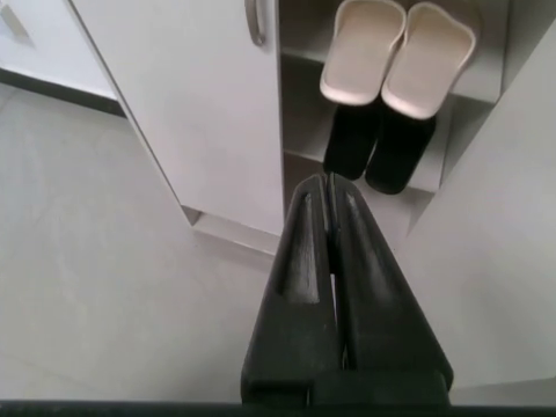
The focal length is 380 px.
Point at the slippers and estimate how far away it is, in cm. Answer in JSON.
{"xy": [424, 65], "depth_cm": 47.8}
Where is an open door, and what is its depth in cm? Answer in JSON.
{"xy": [543, 209], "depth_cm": 36.2}
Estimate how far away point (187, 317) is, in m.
0.99
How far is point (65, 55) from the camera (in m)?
1.09
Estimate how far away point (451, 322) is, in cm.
57.6
